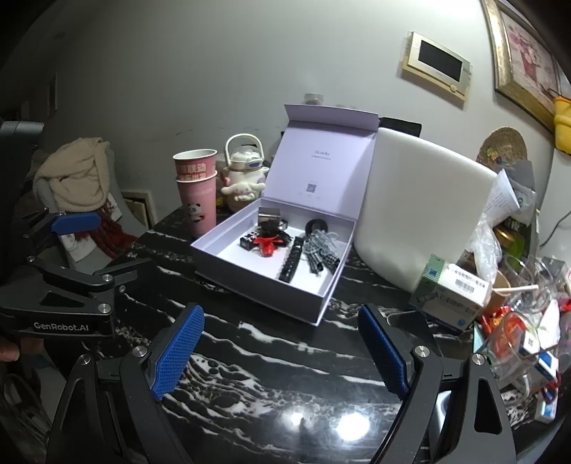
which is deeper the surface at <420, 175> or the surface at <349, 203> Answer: The surface at <349, 203>.
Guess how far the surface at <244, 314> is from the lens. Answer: 301 mm.
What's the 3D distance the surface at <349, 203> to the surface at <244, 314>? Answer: 292 mm.
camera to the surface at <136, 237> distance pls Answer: 891 mm.
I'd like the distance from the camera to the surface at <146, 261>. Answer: 137 mm.
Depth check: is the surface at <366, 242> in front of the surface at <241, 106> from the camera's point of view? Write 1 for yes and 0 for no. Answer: 1
